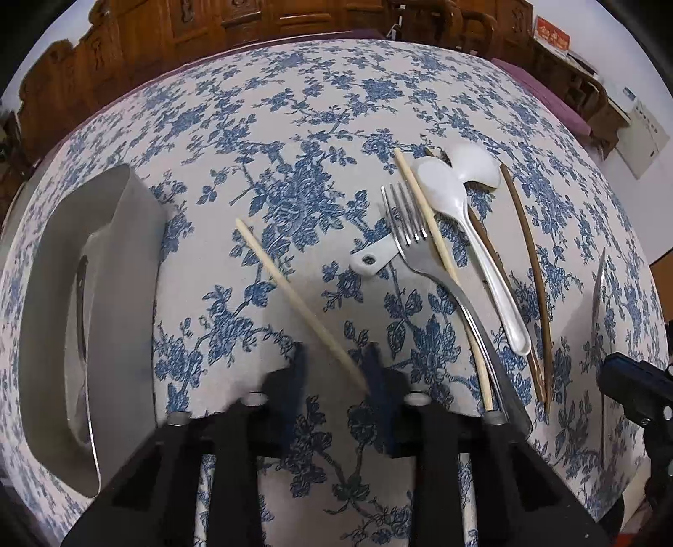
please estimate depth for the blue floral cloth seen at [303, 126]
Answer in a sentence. The scene depth at the blue floral cloth seen at [303, 126] is 19.8 centimetres.
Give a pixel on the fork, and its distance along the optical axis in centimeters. [417, 248], 14.9 centimetres
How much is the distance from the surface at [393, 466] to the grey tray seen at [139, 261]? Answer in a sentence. The Euclidean distance from the surface at [393, 466] to the grey tray seen at [139, 261] measures 18.5 centimetres.
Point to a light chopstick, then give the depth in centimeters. [290, 290], 14.2 centimetres
